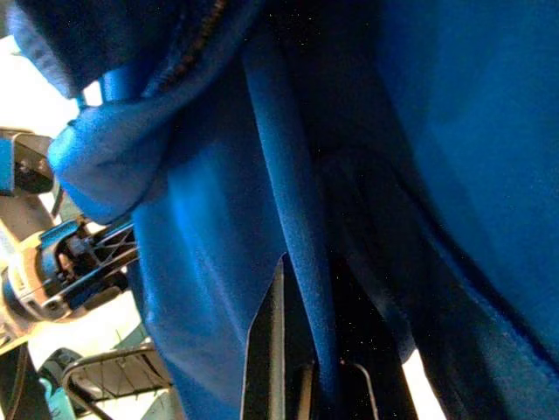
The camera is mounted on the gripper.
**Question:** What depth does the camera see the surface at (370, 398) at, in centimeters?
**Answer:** 6.0

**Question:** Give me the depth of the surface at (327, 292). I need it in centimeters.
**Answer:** 7.0

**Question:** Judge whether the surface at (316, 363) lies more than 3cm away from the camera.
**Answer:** Yes.

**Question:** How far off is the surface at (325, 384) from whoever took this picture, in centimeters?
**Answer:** 6.2

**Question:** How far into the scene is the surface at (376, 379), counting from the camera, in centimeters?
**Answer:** 6.1

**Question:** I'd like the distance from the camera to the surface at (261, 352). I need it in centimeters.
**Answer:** 6.8

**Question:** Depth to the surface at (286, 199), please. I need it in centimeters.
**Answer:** 7.1

